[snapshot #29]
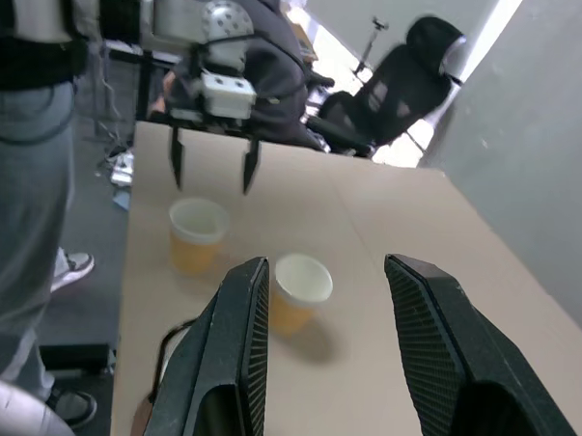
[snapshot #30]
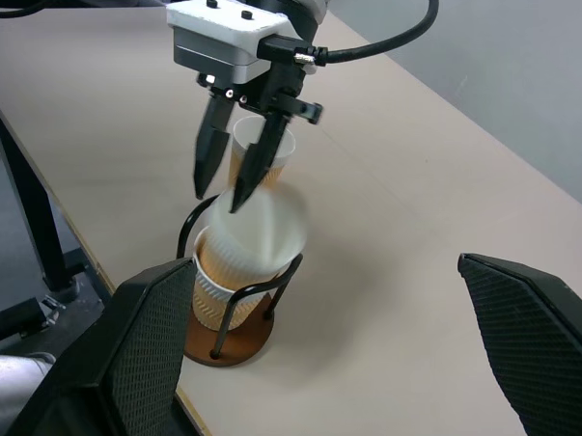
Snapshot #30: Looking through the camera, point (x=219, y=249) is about 25.8 centimeters away.
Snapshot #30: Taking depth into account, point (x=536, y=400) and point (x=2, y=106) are 56.9 centimeters apart.
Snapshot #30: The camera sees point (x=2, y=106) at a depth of 45.0 centimeters.
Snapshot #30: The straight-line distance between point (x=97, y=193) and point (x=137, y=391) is 39.5 centimeters.
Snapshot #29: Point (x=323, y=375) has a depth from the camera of 44.9 centimeters.
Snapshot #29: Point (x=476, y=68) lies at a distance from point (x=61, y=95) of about 110.7 centimeters.
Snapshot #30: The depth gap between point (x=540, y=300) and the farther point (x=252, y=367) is 26.9 centimeters.
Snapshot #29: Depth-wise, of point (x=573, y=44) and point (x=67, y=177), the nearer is point (x=67, y=177).
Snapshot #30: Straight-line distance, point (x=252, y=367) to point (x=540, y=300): 30.6 centimeters.
